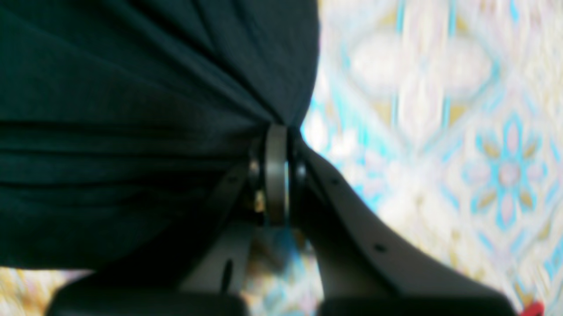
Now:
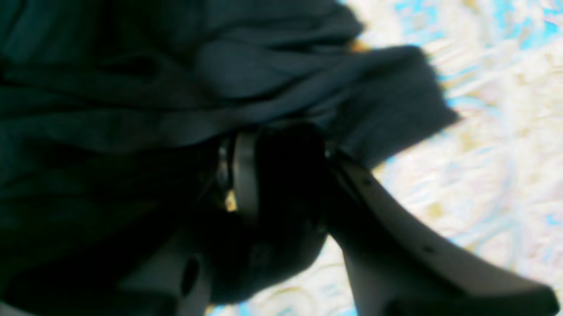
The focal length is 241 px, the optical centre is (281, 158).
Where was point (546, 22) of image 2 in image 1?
out of view
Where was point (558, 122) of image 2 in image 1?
out of view
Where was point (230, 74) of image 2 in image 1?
out of view
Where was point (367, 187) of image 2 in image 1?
on the gripper
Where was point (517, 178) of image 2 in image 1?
out of view
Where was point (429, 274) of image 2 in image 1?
on the gripper
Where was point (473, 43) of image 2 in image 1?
out of view
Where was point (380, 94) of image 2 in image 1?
out of view
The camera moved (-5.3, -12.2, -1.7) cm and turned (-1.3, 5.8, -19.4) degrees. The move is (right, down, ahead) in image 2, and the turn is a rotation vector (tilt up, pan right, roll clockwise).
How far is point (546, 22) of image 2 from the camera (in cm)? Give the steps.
Match in image 1: out of view, so can't triangulate
Depth ≈ 14.4 cm
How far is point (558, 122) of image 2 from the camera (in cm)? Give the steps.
Match in image 1: out of view, so can't triangulate
Depth ≈ 15.7 cm
